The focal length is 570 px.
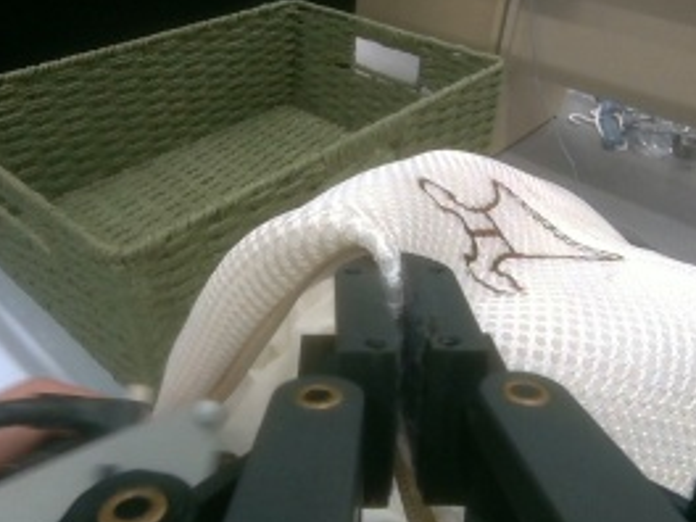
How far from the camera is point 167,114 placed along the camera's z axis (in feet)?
1.73

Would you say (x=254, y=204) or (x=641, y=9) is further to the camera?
(x=641, y=9)

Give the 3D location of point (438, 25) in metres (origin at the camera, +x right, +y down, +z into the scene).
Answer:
(0.265, -0.689, 1.681)

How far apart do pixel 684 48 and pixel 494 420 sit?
152.8 centimetres

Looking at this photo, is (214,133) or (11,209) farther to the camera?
(214,133)

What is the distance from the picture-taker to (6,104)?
1.366ft

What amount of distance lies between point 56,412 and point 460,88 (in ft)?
1.22

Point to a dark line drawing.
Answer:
[496, 230]

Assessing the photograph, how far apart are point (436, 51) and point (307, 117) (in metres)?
0.17

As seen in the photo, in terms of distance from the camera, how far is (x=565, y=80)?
152.1cm

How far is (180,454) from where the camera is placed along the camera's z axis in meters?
0.13

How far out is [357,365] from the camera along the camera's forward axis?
0.263 ft

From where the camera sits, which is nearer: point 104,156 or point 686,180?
point 104,156

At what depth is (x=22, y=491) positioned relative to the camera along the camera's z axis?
11.1 centimetres

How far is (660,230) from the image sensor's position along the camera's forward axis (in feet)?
5.03

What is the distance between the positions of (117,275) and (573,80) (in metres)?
1.50

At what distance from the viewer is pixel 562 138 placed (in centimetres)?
188.8

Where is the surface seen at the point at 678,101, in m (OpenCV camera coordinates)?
(0.772, -0.372, 1.349)
